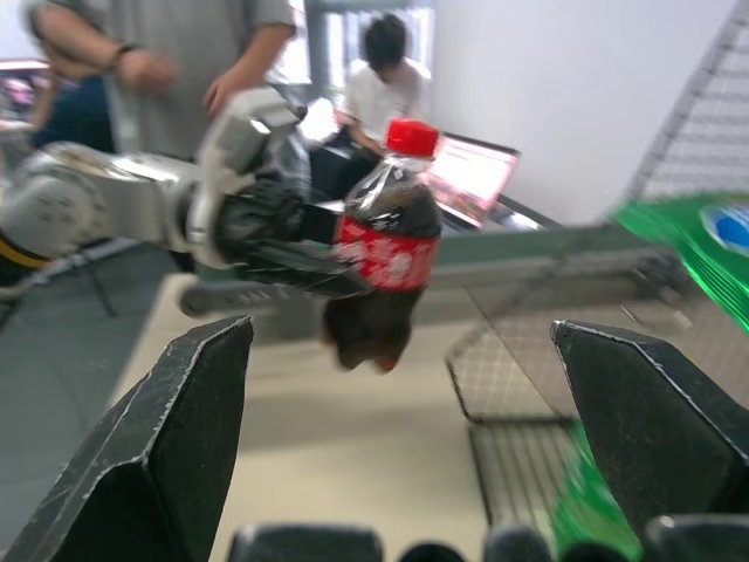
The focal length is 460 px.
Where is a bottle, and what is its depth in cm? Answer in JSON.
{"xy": [391, 225], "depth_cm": 26.4}
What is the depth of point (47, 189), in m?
0.29
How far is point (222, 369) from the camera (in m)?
0.08
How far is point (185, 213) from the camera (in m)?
0.32
